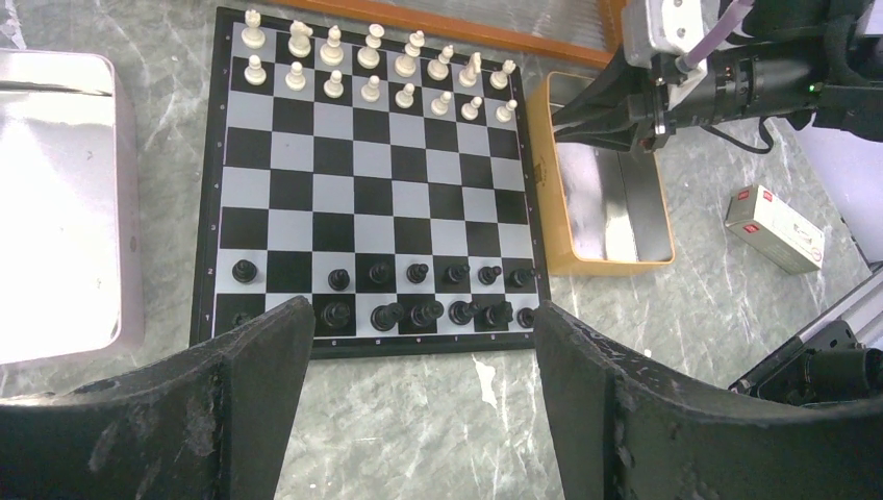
### How far are the pincers' tips from the shiny metal tray at pixel 69,167?
[a] 48.8 cm
[b] 30.5 cm
[b] 30.5 cm

### From the tips of the fingers, how far is it to the black pawn at pixel 244,268?
[a] 20.4 cm
[b] 73.8 cm
[c] 38.8 cm
[d] 10.7 cm
[a] 20.4 cm

### Please report the left/right offset of the board at pixel 351,182 from the gripper.
[a] 6.7 cm right
[b] 6.7 cm left
[b] 6.7 cm left

### How much approach distance remains between the fingertips and the board at pixel 351,182?
[a] 13.2 cm
[b] 27.0 cm
[c] 38.6 cm
[d] 18.9 cm
[d] 18.9 cm

